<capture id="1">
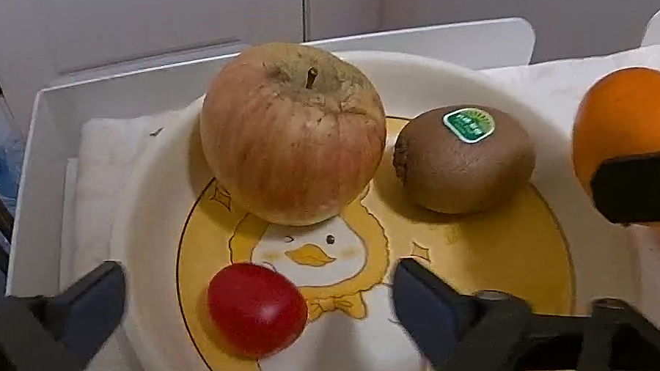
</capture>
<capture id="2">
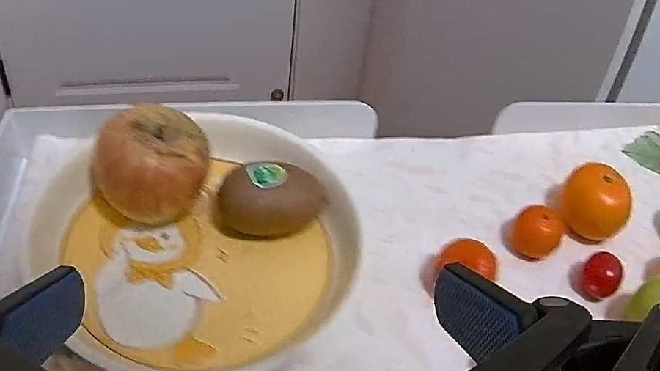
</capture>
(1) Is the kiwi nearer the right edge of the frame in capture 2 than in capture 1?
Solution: no
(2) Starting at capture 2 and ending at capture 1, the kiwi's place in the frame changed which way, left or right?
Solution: right
